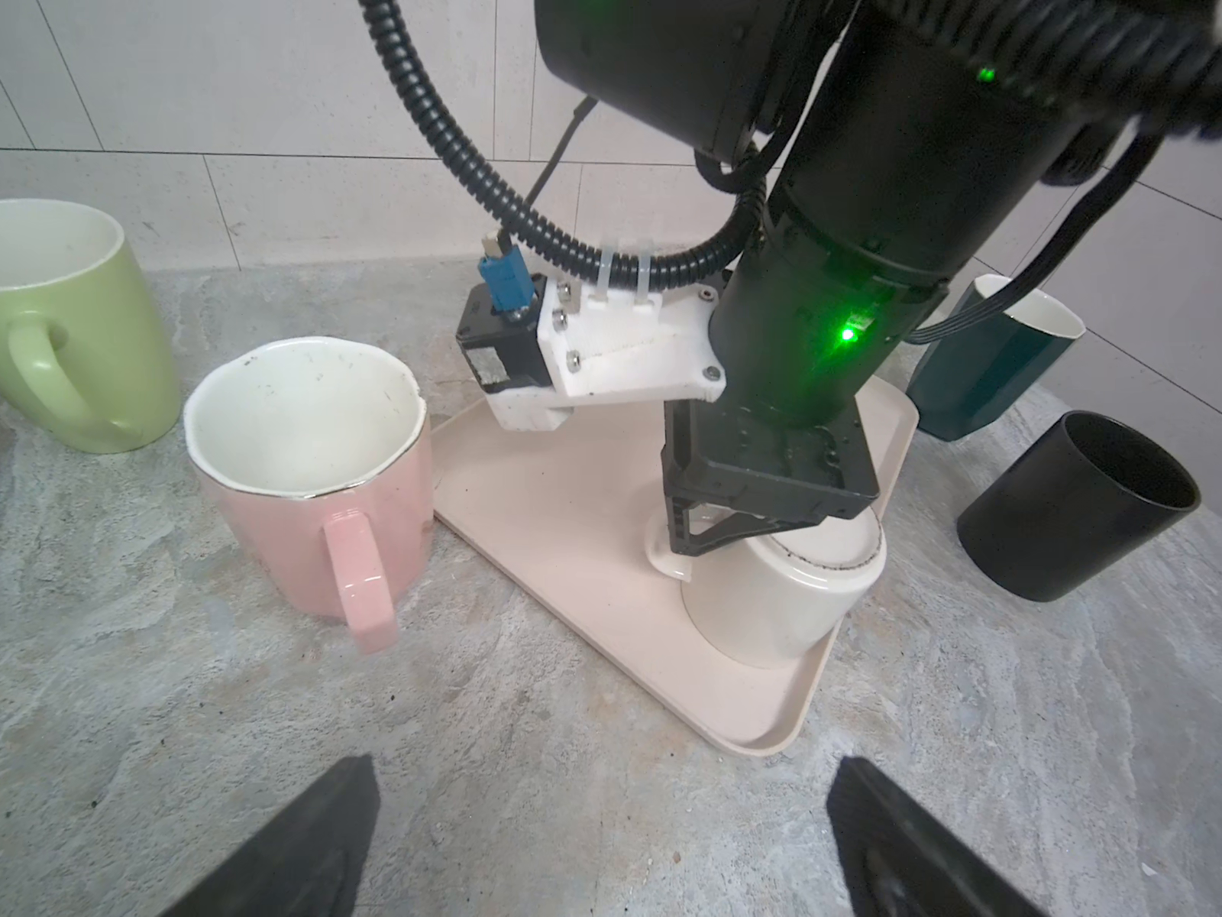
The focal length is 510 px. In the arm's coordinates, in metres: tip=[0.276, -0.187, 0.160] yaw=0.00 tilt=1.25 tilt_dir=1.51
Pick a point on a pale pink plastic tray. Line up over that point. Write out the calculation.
Pale pink plastic tray: at (547, 501)
Going straight down, the gripper lands at: (536, 901)
Offset right in the picture: about -0.011 m (as if seen from straight overhead; perspective puts the point's pixel right of the landing spot)
Offset up in the picture: about 0.190 m
Picture right, in the arm's axes = (cos(yaw), sin(yaw)) = (cos(0.00), sin(0.00)) = (1.000, 0.000)
Picture up, in the arm's axes = (-sin(yaw), cos(yaw)) = (0.000, 1.000)
Move = offset right * picture right + offset up * picture up = -0.011 * (1.000, 0.000) + 0.190 * (0.000, 1.000) = (-0.011, 0.190) m
Goal = tip + move = (0.276, -0.187) + (-0.011, 0.190) = (0.265, 0.003) m
Distance to move = sqrt((-0.011)^2 + 0.190^2) = 0.190 m
Lined up before moving (within 0.02 m)? 0.190 >= 0.02, so no
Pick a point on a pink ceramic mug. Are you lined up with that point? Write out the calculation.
Pink ceramic mug: at (308, 418)
Going straight down, the gripper lands at: (536, 901)
Offset right in the picture: about -0.125 m
Offset up in the picture: about 0.153 m
Picture right, in the arm's axes = (cos(yaw), sin(yaw)) = (cos(0.00), sin(0.00)) = (1.000, 0.000)
Picture up, in the arm's axes = (-sin(yaw), cos(yaw)) = (0.000, 1.000)
Move = offset right * picture right + offset up * picture up = -0.125 * (1.000, 0.000) + 0.153 * (0.000, 1.000) = (-0.125, 0.153) m
Goal = tip + move = (0.276, -0.187) + (-0.125, 0.153) = (0.151, -0.034) m
Distance to move = sqrt((-0.125)^2 + 0.153^2) = 0.198 m
Lined up (within 0.02 m)? 0.198 >= 0.02, so no
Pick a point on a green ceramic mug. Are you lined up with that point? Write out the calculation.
Green ceramic mug: at (18, 259)
Going straight down, the gripper lands at: (536, 901)
Offset right in the picture: about -0.292 m
Offset up in the picture: about 0.229 m
Picture right, in the arm's axes = (cos(yaw), sin(yaw)) = (cos(0.00), sin(0.00)) = (1.000, 0.000)
Picture up, in the arm's axes = (-sin(yaw), cos(yaw)) = (0.000, 1.000)
Move = offset right * picture right + offset up * picture up = -0.292 * (1.000, 0.000) + 0.229 * (0.000, 1.000) = (-0.292, 0.229) m
Goal = tip + move = (0.276, -0.187) + (-0.292, 0.229) = (-0.016, 0.042) m
Distance to move = sqrt((-0.292)^2 + 0.229^2) = 0.371 m
Lined up (within 0.02 m)? 0.371 >= 0.02, so no
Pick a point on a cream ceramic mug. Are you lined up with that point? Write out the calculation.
Cream ceramic mug: at (772, 590)
Going straight down, the gripper lands at: (536, 901)
Offset right in the picture: about 0.094 m
Offset up in the picture: about 0.101 m
Picture right, in the arm's axes = (cos(yaw), sin(yaw)) = (cos(0.00), sin(0.00)) = (1.000, 0.000)
Picture up, in the arm's axes = (-sin(yaw), cos(yaw)) = (0.000, 1.000)
Move = offset right * picture right + offset up * picture up = 0.094 * (1.000, 0.000) + 0.101 * (0.000, 1.000) = (0.094, 0.101) m
Goal = tip + move = (0.276, -0.187) + (0.094, 0.101) = (0.370, -0.086) m
Distance to move = sqrt(0.094^2 + 0.101^2) = 0.138 m
Lined up (within 0.02 m)? 0.138 >= 0.02, so no
